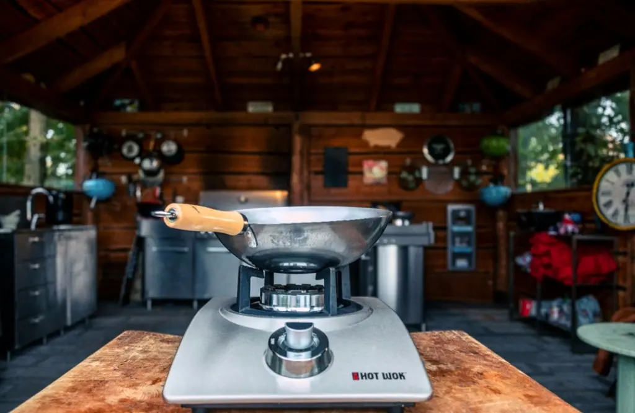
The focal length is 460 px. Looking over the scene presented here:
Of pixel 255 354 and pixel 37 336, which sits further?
pixel 37 336

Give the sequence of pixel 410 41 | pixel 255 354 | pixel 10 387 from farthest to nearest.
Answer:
pixel 410 41 → pixel 10 387 → pixel 255 354

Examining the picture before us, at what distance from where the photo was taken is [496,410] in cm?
61

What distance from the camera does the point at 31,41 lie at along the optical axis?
380cm

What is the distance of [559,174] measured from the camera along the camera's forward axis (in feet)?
15.1

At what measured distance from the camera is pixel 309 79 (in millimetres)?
5441

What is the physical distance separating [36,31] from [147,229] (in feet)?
7.13

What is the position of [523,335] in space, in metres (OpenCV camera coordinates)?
(1.78, 1.11, 4.00)

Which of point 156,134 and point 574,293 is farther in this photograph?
point 156,134

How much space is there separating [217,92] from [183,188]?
4.19ft

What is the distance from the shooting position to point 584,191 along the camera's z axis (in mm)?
4082

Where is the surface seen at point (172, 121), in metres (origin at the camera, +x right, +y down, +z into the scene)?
(-1.78, -1.04, 5.68)

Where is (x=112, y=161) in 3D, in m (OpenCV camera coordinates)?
(-2.54, -0.56, 5.73)

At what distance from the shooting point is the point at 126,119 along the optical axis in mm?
5656

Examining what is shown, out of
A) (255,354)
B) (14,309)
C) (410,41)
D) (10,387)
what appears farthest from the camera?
(410,41)

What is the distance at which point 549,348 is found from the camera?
3578 mm

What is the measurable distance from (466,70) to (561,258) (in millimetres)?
2604

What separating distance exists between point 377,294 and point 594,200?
189 centimetres

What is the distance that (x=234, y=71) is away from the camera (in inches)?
210

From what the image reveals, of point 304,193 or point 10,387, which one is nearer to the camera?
point 10,387

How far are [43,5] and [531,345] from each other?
4.77 meters

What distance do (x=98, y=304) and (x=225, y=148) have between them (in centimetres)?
236

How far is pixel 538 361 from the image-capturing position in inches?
128
